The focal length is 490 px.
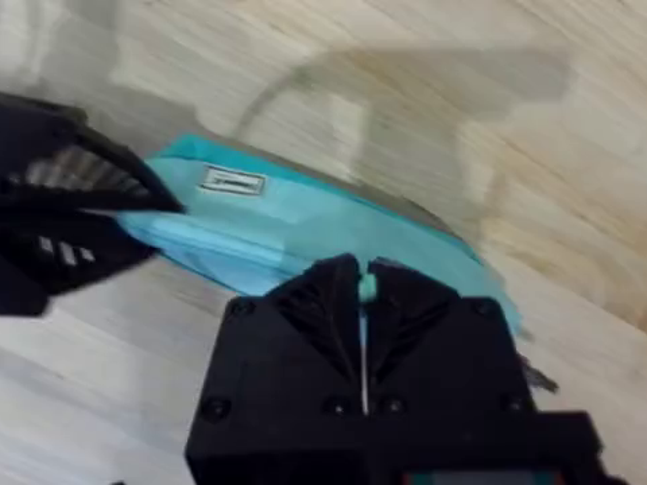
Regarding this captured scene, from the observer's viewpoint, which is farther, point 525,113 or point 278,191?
point 525,113

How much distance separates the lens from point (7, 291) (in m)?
0.21

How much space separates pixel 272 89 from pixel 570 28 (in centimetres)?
18.8

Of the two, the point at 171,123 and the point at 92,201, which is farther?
the point at 171,123

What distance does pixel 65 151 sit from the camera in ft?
0.66

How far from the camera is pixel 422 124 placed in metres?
0.31

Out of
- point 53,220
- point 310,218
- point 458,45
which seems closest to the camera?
point 53,220

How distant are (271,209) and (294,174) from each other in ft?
0.11

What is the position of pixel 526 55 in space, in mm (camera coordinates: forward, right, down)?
(297, 126, -117)

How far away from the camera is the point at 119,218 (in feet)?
0.76

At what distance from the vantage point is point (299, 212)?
0.26 meters

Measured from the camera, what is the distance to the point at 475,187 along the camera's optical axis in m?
0.32

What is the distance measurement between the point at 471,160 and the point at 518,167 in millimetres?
32

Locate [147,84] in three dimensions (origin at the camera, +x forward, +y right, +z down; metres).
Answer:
(0.312, -0.108, -0.098)

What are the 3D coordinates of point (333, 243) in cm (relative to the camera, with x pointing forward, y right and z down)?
(24.3, 0.5, 0.0)

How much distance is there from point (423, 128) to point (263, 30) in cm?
11.5

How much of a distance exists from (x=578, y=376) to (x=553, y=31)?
0.24m

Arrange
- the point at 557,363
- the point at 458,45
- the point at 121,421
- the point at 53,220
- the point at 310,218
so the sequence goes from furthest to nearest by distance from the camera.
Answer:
the point at 121,421 → the point at 557,363 → the point at 458,45 → the point at 310,218 → the point at 53,220

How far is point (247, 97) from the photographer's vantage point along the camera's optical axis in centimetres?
31.1

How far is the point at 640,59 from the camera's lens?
0.29m

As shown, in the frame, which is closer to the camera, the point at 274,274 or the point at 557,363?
the point at 274,274

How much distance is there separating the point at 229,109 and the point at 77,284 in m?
0.14

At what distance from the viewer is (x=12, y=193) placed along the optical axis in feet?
0.66
